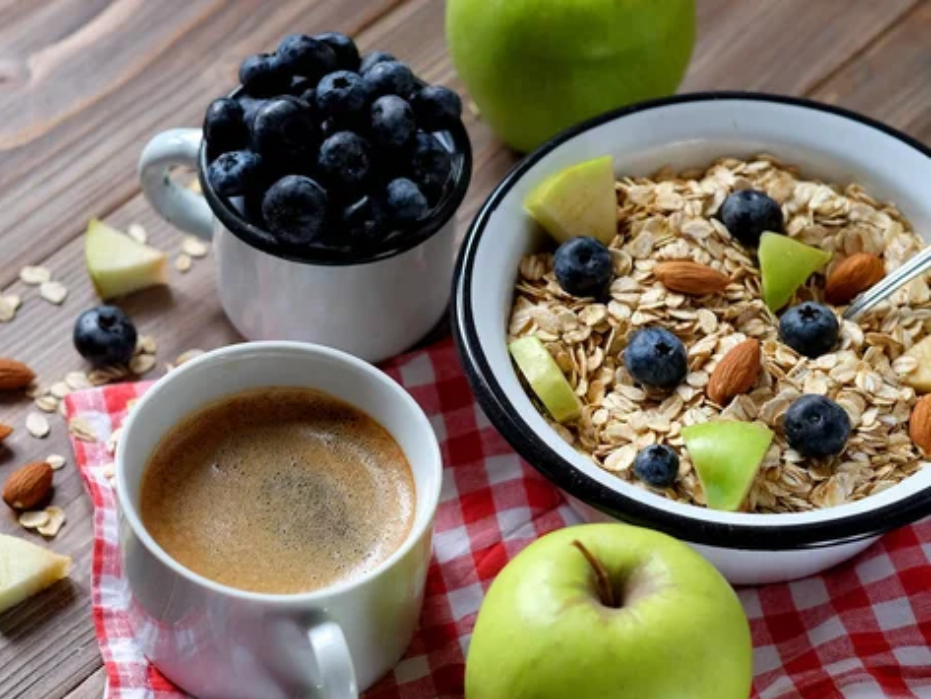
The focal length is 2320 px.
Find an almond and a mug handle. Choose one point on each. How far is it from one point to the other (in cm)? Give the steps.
Almond: pixel (689, 278), depth: about 66.4 cm
Mug handle: pixel (168, 188), depth: about 70.1 cm
Difference in the image plane: about 15.5 cm
Depth difference = 70.1 - 66.4 = 3.7 cm
Total distance = sqrt(difference in the image plane^2 + depth difference^2) = sqrt(15.5^2 + 3.7^2) = 15.9 cm
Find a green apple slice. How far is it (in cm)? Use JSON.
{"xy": [727, 459], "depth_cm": 62.5}
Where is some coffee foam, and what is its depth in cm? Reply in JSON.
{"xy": [278, 491], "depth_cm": 62.3}
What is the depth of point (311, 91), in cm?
65.6
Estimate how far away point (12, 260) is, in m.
0.713
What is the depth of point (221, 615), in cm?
58.5
